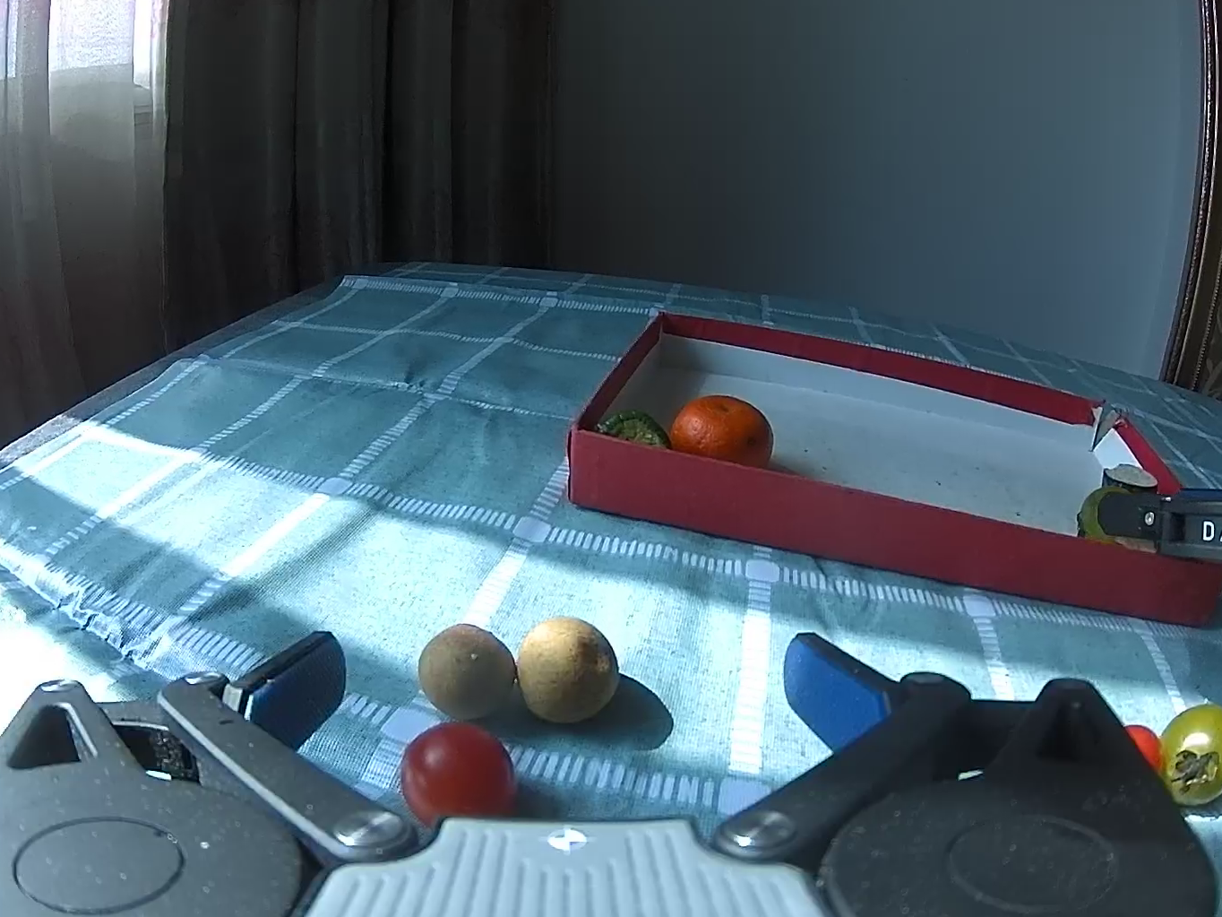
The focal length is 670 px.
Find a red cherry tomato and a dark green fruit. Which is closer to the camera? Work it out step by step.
Red cherry tomato: pixel (459, 772), depth ~ 13.2 cm
Dark green fruit: pixel (631, 427), depth ~ 26.6 cm
Comparison: 13.2 < 26.6
Closer: red cherry tomato
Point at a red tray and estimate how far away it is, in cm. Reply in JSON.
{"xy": [880, 521], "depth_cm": 22.8}
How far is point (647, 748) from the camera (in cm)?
16.6
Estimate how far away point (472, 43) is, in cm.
100.7
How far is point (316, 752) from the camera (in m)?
0.156
